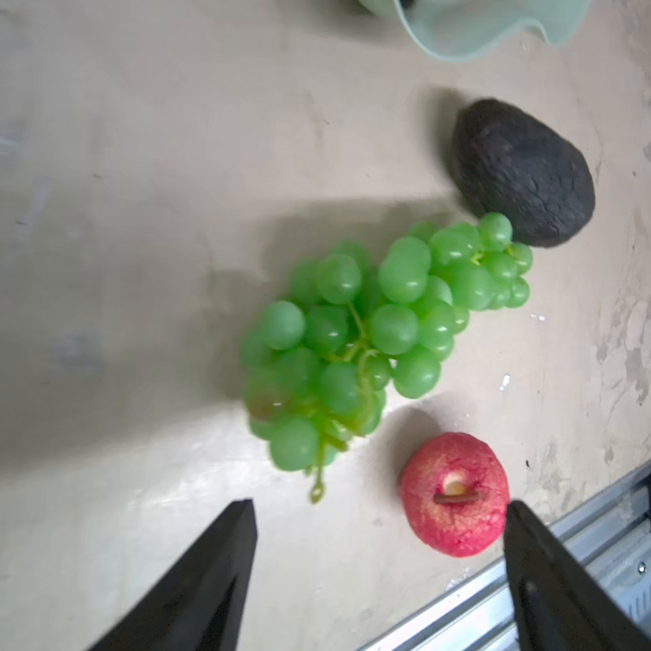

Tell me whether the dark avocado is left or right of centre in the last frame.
Right
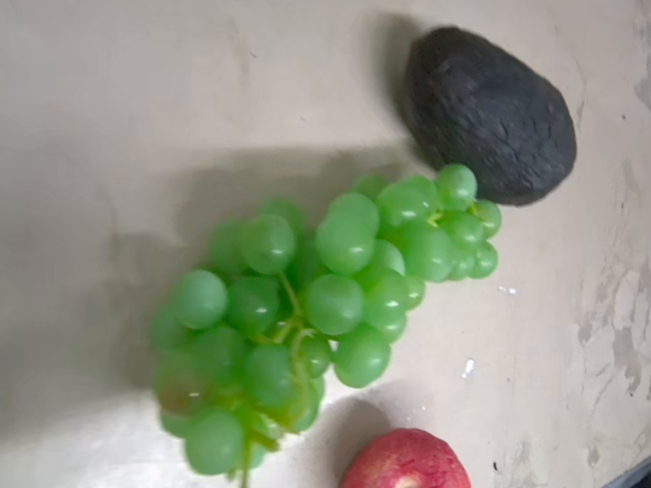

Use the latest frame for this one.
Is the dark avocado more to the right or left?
Right
